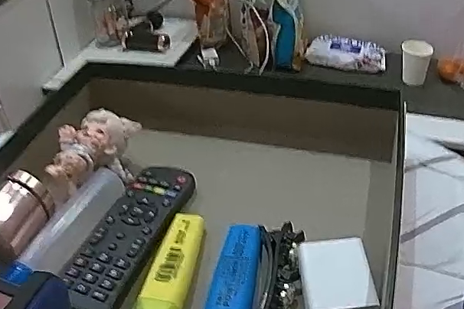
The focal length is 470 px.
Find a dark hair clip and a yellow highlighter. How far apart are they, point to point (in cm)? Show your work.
Dark hair clip: at (278, 287), depth ~ 26.2 cm
Yellow highlighter: at (171, 271), depth ~ 27.1 cm
Difference across the image ~ 6.4 cm
Depth difference = 27.1 - 26.2 = 0.9 cm
Straight-line distance = sqrt(difference across the image**2 + depth difference**2) = sqrt(6.4**2 + 0.9**2) = 6.5 cm
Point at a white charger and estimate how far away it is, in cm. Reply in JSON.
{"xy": [339, 294], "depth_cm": 24.6}
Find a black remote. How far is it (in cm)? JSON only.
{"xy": [127, 233], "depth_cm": 29.5}
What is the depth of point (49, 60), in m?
1.08
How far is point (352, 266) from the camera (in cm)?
26.2
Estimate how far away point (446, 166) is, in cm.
36.2
